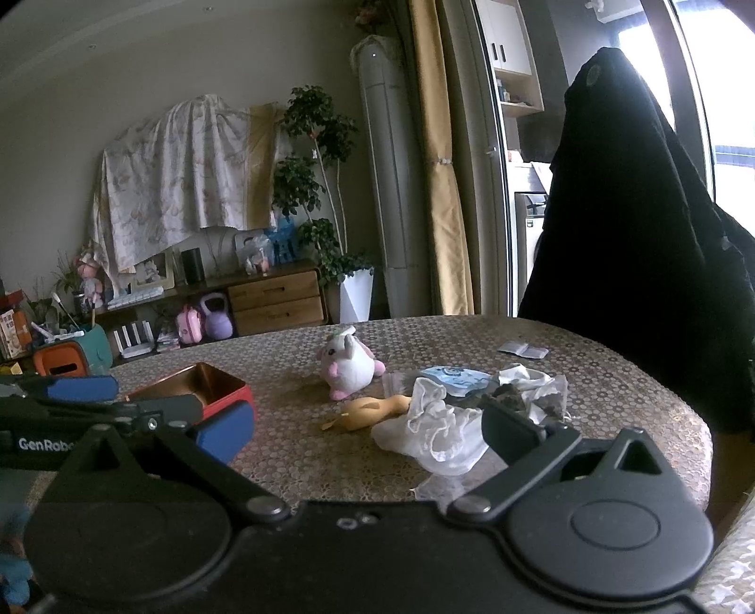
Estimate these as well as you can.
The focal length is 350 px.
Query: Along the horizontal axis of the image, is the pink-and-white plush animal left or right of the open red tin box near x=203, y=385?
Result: right
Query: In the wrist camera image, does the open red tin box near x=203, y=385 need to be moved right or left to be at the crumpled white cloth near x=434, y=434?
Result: right
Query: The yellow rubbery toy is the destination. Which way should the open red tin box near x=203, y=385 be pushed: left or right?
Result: right
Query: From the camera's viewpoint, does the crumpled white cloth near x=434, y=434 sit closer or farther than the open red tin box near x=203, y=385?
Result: closer
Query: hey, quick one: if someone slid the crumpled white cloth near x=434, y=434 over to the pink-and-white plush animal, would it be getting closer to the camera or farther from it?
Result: farther
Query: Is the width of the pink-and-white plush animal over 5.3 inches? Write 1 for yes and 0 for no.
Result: 0
